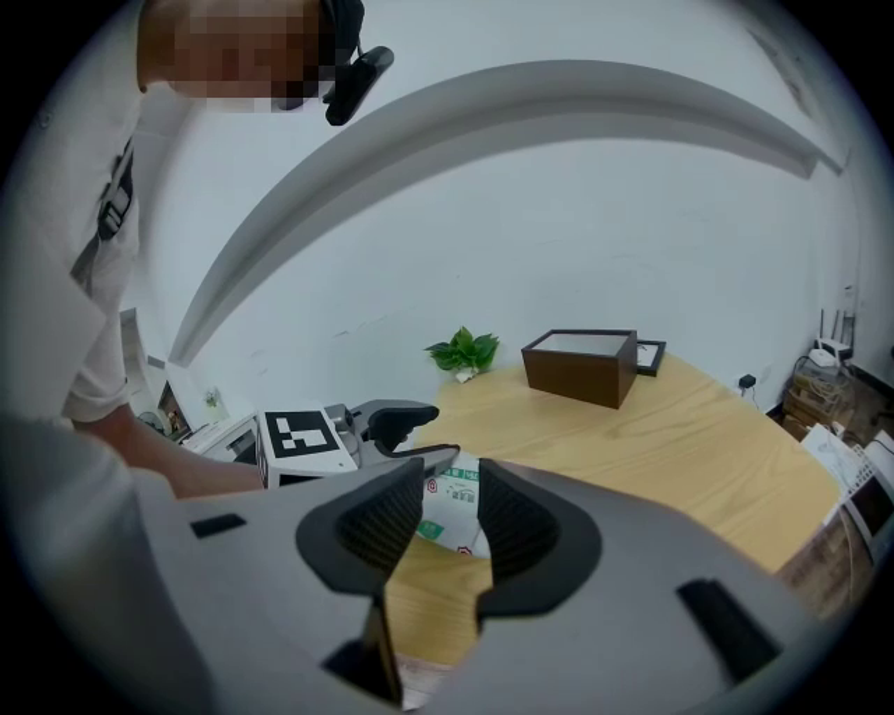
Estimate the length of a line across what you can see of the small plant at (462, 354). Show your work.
Real size ~ 18.9 cm
Edge pixels: (440, 368), (494, 336)
Size in the image = sqrt((494 - 440)**2 + (368 - 336)**2) = 63 px
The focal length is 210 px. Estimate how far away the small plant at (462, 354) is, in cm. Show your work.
Distance from the camera = focal length * real size / size in the image = 210 * 18.9 / 63 = 63.0 cm
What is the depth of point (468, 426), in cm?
42.2
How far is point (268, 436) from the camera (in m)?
0.123
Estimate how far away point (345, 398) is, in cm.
81.6
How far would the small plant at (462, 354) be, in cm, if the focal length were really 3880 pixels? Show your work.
Distance from the camera = focal length * real size / size in the image = 3880 * 18.9 / 63 = 1164.0 cm
